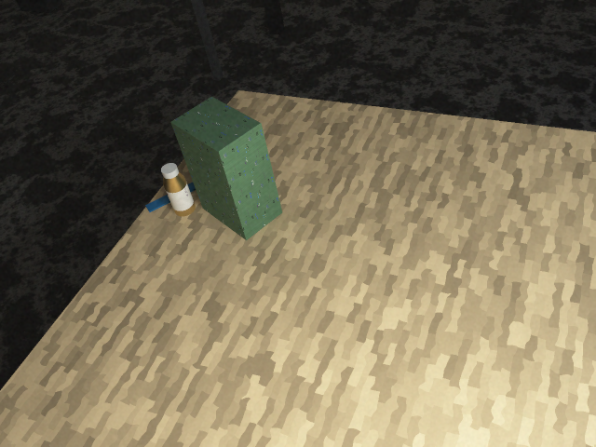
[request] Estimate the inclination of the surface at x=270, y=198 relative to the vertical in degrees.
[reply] 0°
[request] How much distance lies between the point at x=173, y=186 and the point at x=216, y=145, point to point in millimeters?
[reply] 193 mm
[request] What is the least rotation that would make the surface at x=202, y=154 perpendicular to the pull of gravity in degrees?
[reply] 90°
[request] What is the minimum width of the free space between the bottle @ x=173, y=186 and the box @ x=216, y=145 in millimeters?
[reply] 16 mm
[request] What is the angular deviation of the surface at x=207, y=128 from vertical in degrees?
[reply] 90°
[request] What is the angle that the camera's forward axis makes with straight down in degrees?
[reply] 45°
